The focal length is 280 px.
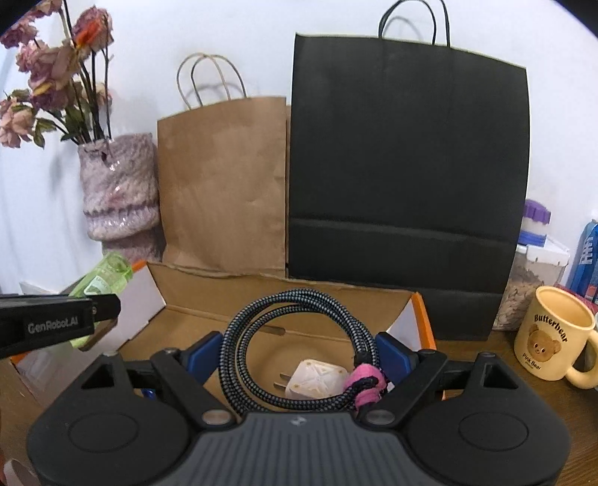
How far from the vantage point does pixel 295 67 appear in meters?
0.222

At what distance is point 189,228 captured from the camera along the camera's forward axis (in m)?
0.365

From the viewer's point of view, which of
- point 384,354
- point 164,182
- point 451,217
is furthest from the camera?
point 164,182

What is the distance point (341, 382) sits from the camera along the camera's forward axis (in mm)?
203

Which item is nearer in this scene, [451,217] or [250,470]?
[250,470]

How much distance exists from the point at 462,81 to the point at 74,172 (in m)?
0.716

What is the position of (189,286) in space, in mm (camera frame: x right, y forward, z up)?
(-137, 324, -21)

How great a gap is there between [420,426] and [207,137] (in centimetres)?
36.4

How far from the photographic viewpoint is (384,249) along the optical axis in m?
0.274

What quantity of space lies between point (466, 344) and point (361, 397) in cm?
24.8

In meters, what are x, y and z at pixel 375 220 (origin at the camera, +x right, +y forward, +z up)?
(0.075, 0.266, 0.049)

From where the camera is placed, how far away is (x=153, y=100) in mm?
353

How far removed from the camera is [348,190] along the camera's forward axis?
0.260 meters

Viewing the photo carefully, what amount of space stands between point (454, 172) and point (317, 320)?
21.0 centimetres

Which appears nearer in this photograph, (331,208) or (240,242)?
(331,208)

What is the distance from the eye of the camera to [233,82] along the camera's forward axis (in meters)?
0.327

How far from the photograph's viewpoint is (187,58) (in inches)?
12.44

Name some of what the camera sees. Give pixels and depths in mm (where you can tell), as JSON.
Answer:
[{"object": "pink tie", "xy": [358, 372]}, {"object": "box", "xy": [209, 295], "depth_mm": 321}, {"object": "yellow bear mug", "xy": [549, 343]}, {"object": "coiled braided cable", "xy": [258, 336]}, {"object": "white charger plug", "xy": [314, 379], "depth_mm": 206}, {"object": "bottle", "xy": [106, 279], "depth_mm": 178}]
